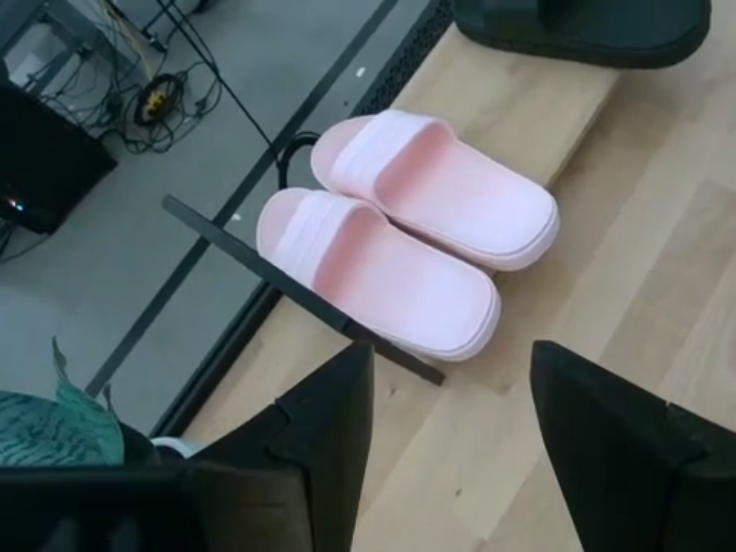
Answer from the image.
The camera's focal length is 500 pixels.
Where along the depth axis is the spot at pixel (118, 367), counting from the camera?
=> 183 centimetres
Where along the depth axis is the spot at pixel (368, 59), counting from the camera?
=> 194 centimetres
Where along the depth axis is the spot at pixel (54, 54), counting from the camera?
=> 237 centimetres
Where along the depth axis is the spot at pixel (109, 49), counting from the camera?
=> 236 centimetres
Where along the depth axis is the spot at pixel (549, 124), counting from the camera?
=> 43 centimetres
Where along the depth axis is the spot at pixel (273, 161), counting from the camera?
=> 191 centimetres
